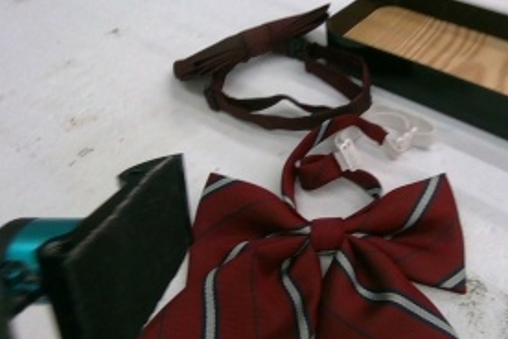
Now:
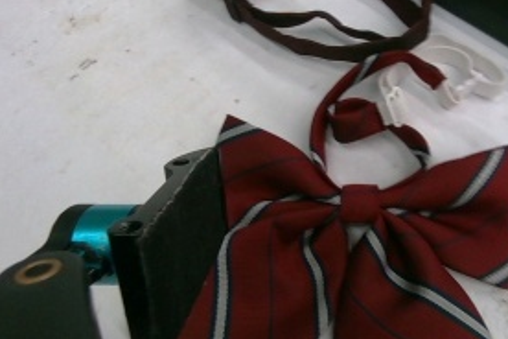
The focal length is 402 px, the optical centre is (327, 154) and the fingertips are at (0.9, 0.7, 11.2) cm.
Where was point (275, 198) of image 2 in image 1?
[254, 238]
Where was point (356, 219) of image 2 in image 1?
[326, 246]
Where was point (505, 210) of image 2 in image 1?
[451, 226]
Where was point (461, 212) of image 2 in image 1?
[415, 233]
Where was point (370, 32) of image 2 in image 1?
[324, 106]
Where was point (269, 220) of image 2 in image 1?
[249, 252]
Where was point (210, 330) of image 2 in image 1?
out of view
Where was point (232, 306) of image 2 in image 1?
[220, 333]
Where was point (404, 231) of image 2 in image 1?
[367, 249]
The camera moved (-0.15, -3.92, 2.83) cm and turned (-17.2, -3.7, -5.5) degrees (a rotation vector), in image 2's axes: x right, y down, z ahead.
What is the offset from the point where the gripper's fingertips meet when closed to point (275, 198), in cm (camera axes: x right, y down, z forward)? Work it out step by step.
Same point in image 1: (254, 238)
Lens distortion: small
Without the rotation = (254, 238) rotated by (17.2, 3.7, 5.5) degrees = (280, 110)
Shift in y = 110 − 198 = -88 px
Pixels from centre = 110 − 154 = -44 px
Depth = (focal length × move down − pixels from centre × move ahead) ÷ shift = (402 × (-3.92) − (-44) × 2.83) ÷ (-88) = (-1575.84 − (-124.52)) ÷ (-88) = -1451.32 ÷ (-88) = 16.5 cm
Right of the camera = (x − centre x) × depth ÷ focal length = (275 − 327) × 16.5 ÷ 402 = -2.1 cm
Down from the camera = (y − centre y) × depth ÷ focal length = (198 − 154) × 16.5 ÷ 402 = 1.8 cm
From the fingertips = (right, down, depth) − fingertips = (-2.1, 1.8, 16.5) − (0.9, 0.7, 11.2) = (-3.0, 1.1, 5.3) cm
Between the fingers? no
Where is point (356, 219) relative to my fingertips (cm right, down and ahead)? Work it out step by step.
Same point in image 1: (326, 246)
Lens distortion: small
Without the rotation = (326, 246) rotated by (17.2, 3.7, 5.5) degrees = (349, 125)
Shift in y = 125 − 219 = -94 px
Pixels from centre = 125 − 154 = -29 px
Depth = (focal length × move down − pixels from centre × move ahead) ÷ shift = (402 × (-3.92) − (-29) × 2.83) ÷ (-94) = (-1575.84 − (-82.07)) ÷ (-94) = -1493.77 ÷ (-94) = 15.9 cm
Right of the camera = (x − centre x) × depth ÷ focal length = (356 − 327) × 15.9 ÷ 402 = 1.1 cm
Down from the camera = (y − centre y) × depth ÷ focal length = (219 − 154) × 15.9 ÷ 402 = 2.6 cm
From the fingertips = (right, down, depth) − fingertips = (1.1, 2.6, 15.9) − (0.9, 0.7, 11.2) = (0.2, 1.9, 4.7) cm
Between the fingers? no
